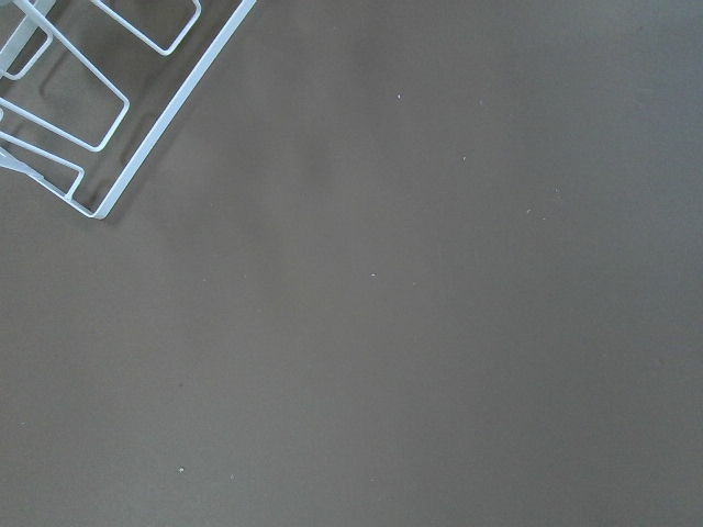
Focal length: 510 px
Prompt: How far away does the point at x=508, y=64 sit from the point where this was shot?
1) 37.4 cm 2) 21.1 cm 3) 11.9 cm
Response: 1) 37.4 cm

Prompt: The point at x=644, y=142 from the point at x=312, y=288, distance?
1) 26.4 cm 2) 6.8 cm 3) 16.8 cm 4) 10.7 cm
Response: 1) 26.4 cm

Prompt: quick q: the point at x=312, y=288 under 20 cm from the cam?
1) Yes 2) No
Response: 2) No

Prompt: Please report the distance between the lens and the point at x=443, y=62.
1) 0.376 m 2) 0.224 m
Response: 1) 0.376 m

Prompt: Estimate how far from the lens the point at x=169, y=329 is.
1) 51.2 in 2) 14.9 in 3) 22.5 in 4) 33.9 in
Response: 2) 14.9 in

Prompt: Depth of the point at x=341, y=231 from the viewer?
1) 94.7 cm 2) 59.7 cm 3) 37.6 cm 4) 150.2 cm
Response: 3) 37.6 cm

